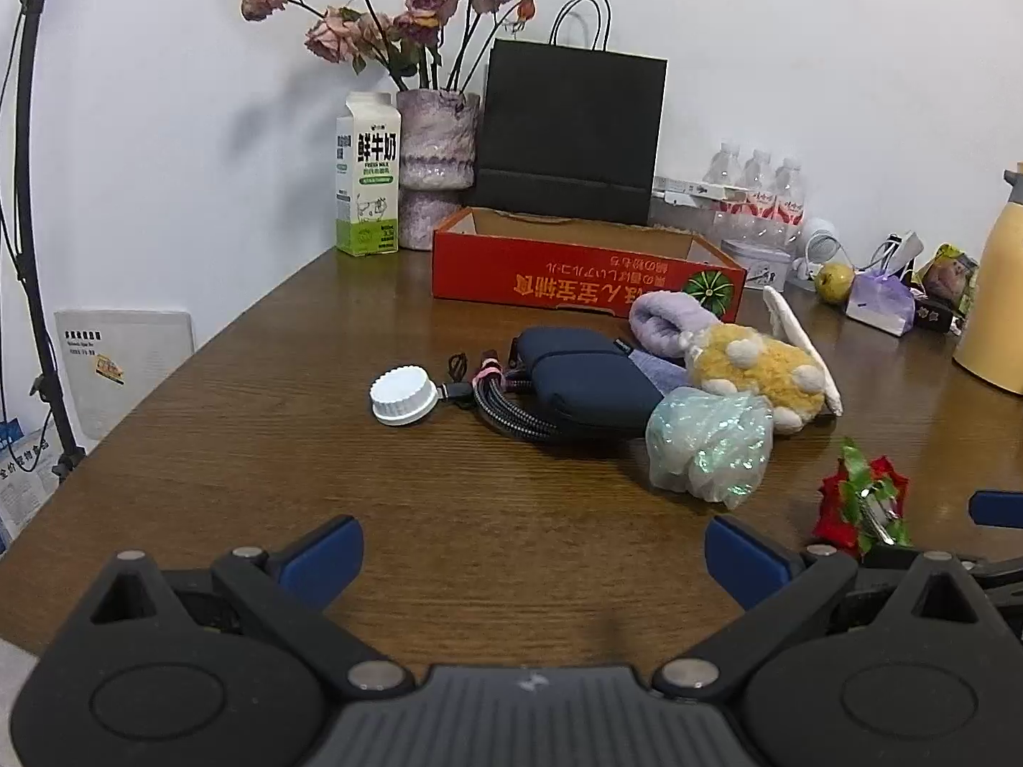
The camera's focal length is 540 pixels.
**Question:** Looking through the camera, which side of the white cap at (403, 396) does the yellow plush sit on, right or left?
**Answer:** Right.

**Question:** Starting at the yellow plush and applying the offset to the white cap at (403, 396) twice, on which side of the white cap at (403, 396) do you land, left or right?
**Answer:** Left.

